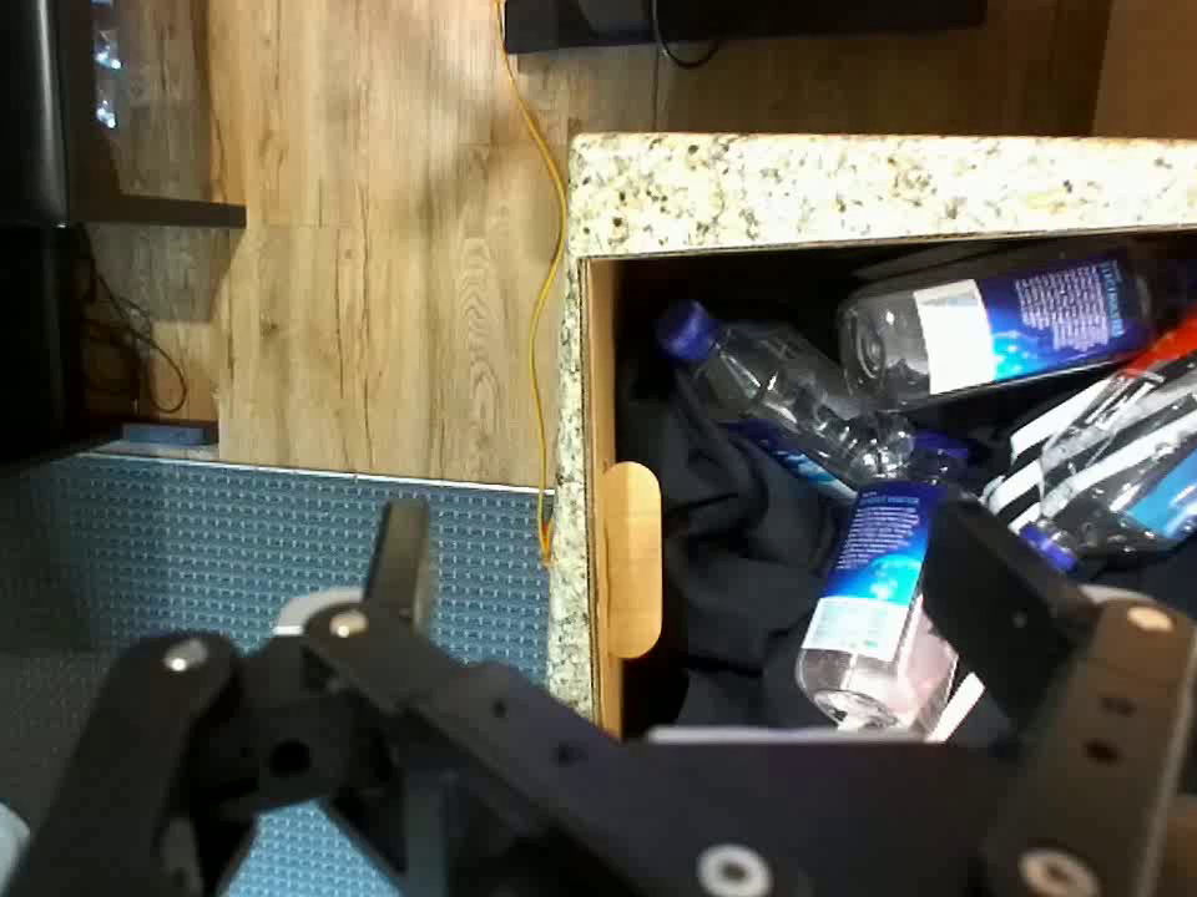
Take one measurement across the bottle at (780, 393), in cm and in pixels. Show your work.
Actual size ≈ 6.1 cm
Endpoints: (750, 434), (815, 348)
Size in pixels = √((815 − 750)² + (434 − 348)²) = 108 px
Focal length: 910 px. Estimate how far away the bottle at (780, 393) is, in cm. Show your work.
Depth = focal length × actual size ÷ size in pixels = 910 × 6.1 ÷ 108 = 51.4 cm
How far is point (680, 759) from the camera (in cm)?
9.4
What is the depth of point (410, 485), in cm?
161.7
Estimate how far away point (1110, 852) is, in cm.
7.2
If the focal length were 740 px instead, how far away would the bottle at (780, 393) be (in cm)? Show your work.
Depth = focal length × actual size ÷ size in pixels = 740 × 6.1 ÷ 108 = 41.8 cm
